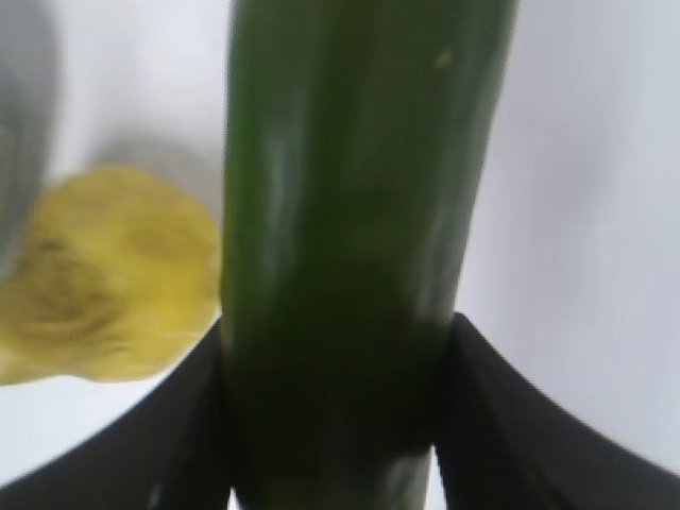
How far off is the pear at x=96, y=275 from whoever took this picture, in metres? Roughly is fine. About 0.14 metres.
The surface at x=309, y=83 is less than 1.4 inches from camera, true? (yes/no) no
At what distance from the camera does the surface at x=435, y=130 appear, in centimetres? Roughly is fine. Depth: 8 centimetres.
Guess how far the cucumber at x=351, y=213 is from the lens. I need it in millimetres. Maybe 80 millimetres.
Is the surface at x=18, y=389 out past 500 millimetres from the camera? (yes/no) no
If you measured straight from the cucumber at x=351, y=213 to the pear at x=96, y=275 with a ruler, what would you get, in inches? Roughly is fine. My estimate is 3 inches.
